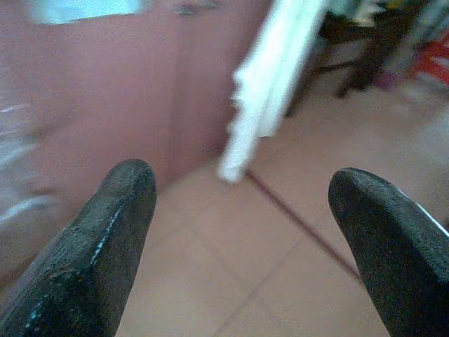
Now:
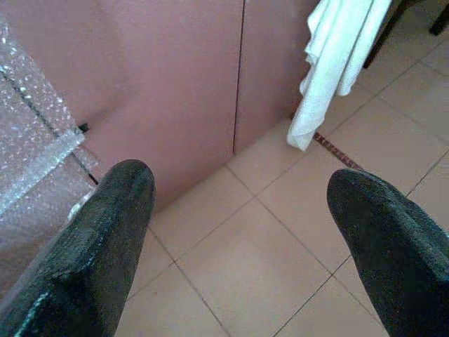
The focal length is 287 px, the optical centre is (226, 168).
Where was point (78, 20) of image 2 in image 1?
[38, 46]
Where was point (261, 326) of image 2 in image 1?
out of view
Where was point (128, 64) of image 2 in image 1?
[76, 87]
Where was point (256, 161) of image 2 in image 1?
[189, 191]
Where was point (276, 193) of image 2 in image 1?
[206, 220]
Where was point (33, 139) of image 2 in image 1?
out of view
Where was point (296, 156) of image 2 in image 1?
[226, 188]
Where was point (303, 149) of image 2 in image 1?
[232, 181]
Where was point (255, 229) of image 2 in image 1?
[184, 254]
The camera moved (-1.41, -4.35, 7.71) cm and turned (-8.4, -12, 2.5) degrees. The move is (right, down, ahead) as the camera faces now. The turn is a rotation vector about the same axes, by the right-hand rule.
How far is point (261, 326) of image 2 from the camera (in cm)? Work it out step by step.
In image 1: out of view, so can't triangulate
Depth ~ 69.1 cm
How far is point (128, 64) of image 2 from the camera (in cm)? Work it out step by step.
In image 1: (76, 87)
Lens distortion: small
Corrected for the turn = (76, 87) rotated by (8.4, 12, -2.5) degrees = (137, 54)
Disparity in y = 54 - 64 = -10 px
Pixels from centre = 54 - 168 = -114 px
Depth = (focal length * move down - pixels from centre * move ahead) / disparity = (287 * (-4.35) - (-114) * 7.71) / (-10) = (-1248.45 - (-878.94)) / (-10) = -369.51 / (-10) = 37.0 cm
